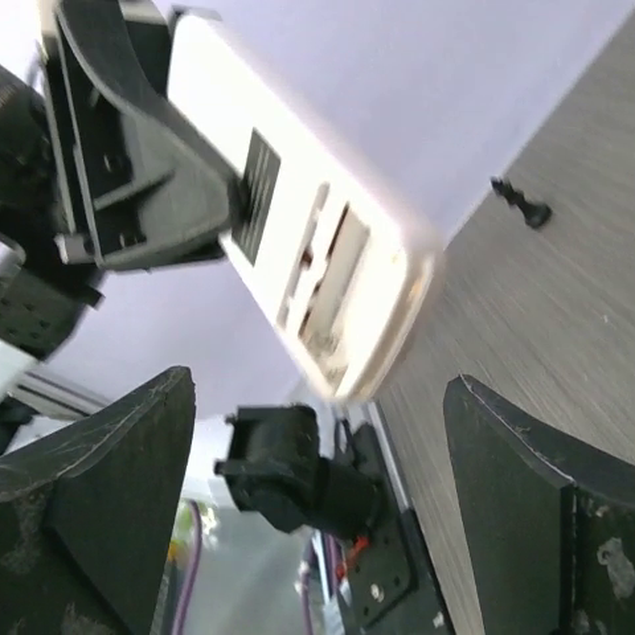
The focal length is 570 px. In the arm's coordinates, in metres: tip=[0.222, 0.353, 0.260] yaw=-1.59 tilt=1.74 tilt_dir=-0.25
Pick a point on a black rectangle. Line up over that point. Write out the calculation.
Black rectangle: at (262, 162)
Going straight down, the gripper lands at: (318, 384)
Error right in the image ≈ 0.028 m, ignoring height (the point only appears left of the landing spot because of the viewpoint)
Error up in the image ≈ 0.036 m
Image right, in the arm's axes = (cos(yaw), sin(yaw)) = (cos(-1.59), sin(-1.59)) = (-0.019, -1.000)
Image up, in the arm's axes = (-sin(yaw), cos(yaw)) = (1.000, -0.019)
Move = error right × image right + error up × image up = 0.028 × (-0.019, -1.000) + 0.036 × (1.000, -0.019) = (0.035, -0.029) m
Target = tip + move = (0.222, 0.353) + (0.035, -0.029) = (0.257, 0.324) m
Distance to move = √(0.035² + (-0.029)²) = 0.045 m
Lined up to begin with (within 0.02 m)? 0.045 ≥ 0.02, so no
